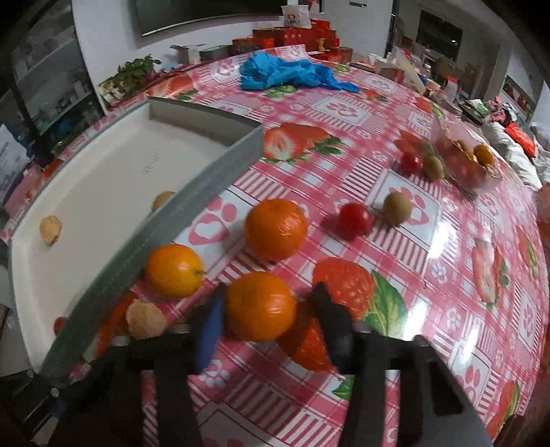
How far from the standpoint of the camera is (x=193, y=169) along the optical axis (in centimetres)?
17.8

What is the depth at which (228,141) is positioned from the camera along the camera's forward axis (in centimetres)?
19.3

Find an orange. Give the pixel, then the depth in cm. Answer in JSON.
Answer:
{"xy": [260, 306], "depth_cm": 9.2}

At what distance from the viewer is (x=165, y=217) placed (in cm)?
12.4

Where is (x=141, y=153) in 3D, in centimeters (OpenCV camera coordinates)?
(-14.7, -9.3, 19.7)

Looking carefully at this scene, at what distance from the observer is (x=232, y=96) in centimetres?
27.2

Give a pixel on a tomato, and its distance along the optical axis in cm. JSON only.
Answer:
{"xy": [411, 162], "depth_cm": 17.0}

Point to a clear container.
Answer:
(462, 162)

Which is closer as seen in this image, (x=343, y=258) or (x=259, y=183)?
(x=343, y=258)

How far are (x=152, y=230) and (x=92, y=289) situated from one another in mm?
55

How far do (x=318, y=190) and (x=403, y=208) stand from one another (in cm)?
7.1

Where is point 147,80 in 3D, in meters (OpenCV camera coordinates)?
(-0.907, -1.145, 1.063)

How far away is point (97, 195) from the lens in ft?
0.552

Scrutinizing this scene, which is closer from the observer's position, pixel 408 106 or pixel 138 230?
pixel 138 230

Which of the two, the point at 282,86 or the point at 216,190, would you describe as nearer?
the point at 216,190

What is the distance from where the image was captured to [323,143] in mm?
202

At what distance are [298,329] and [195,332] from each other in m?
0.063

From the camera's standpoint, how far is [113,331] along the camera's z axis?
108mm

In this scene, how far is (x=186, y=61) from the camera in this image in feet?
3.946

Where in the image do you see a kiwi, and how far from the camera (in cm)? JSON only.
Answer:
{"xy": [434, 167], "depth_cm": 16.6}

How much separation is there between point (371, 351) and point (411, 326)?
79 millimetres
